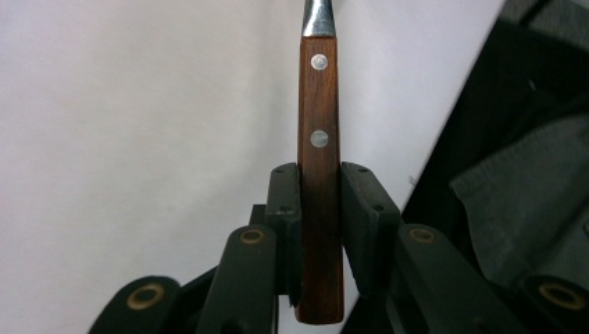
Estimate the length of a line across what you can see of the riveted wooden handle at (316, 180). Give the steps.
True size ≈ 1.1 cm
Edge pixels: (300, 180), (338, 180)
Size in pixels = 338 - 300 = 38 px
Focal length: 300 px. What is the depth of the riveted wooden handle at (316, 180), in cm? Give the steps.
Distance from the camera = focal length * true size / size in pixels = 300 * 1.1 / 38 = 8.7 cm
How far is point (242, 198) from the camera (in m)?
0.13
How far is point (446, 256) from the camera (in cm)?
6.2
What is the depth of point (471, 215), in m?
0.19
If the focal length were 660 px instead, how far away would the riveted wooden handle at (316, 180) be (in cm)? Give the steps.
Distance from the camera = focal length * true size / size in pixels = 660 * 1.1 / 38 = 19.1 cm
